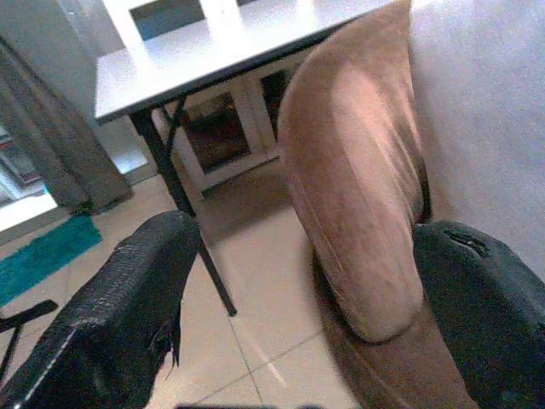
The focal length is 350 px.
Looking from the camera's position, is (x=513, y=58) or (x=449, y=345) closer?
(x=449, y=345)

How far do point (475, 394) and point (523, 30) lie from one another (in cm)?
29.6

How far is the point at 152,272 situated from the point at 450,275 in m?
0.068

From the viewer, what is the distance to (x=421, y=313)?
540 mm

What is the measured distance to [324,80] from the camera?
1.784ft

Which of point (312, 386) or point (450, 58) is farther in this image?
point (312, 386)

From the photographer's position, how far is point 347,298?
453 millimetres

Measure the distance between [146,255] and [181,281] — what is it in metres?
0.019

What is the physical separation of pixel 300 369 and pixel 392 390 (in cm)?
41.3

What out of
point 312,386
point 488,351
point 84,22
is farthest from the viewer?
point 84,22

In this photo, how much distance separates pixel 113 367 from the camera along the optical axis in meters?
0.060

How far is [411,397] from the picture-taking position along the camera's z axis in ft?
1.583

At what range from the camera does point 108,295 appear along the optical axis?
61 millimetres

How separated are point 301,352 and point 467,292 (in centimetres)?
90.7

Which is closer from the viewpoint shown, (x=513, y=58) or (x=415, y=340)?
(x=513, y=58)

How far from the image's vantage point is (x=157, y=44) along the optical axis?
0.907 m

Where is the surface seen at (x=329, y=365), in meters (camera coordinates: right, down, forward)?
(0.134, 0.404, 0.867)

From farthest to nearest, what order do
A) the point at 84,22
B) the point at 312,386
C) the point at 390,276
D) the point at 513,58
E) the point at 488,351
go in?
the point at 84,22 → the point at 312,386 → the point at 390,276 → the point at 513,58 → the point at 488,351

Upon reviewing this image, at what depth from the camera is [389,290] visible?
1.461ft

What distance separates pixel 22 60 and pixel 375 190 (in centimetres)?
127.5

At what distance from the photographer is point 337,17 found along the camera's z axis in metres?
0.704

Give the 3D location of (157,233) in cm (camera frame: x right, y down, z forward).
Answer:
(-2.7, 0.6, 7.9)

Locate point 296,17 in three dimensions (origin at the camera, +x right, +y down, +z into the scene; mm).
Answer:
(47, -428, 786)
